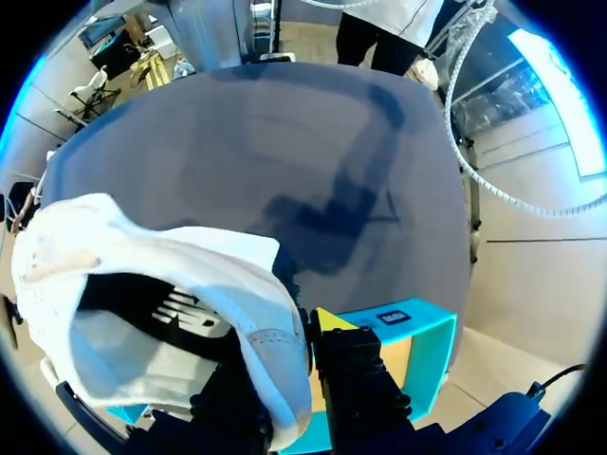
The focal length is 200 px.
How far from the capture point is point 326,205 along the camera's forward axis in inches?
15.43

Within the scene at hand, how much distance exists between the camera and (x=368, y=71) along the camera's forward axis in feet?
1.40

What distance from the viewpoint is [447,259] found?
42.2 centimetres

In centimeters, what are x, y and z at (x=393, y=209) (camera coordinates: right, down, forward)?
(20.1, -5.1, 40.8)

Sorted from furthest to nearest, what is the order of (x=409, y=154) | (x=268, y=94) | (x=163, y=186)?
(x=409, y=154) → (x=268, y=94) → (x=163, y=186)

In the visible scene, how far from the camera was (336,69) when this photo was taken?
1.357 ft

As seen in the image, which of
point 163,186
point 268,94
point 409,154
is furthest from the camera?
point 409,154

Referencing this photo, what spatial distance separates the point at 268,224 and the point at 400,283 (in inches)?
12.41

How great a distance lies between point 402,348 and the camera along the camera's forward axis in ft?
1.30

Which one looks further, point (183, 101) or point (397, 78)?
point (397, 78)

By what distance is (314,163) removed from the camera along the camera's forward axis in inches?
15.49

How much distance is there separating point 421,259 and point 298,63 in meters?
0.60

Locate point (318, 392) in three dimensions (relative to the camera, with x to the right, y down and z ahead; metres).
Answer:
(0.039, 0.381, 0.362)

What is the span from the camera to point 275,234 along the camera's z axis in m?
0.38

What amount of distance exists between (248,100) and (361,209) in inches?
14.30

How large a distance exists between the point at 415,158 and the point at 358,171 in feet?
0.58

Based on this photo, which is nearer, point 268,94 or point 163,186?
point 163,186

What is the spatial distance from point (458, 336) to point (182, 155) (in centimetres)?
91.6

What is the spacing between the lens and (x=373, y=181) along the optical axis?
40.6 centimetres

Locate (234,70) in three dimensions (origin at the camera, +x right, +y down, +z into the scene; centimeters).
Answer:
(-17.8, -43.0, 38.2)

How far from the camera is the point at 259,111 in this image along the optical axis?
0.39m

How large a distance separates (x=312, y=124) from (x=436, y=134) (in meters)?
0.38

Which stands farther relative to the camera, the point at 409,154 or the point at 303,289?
the point at 409,154
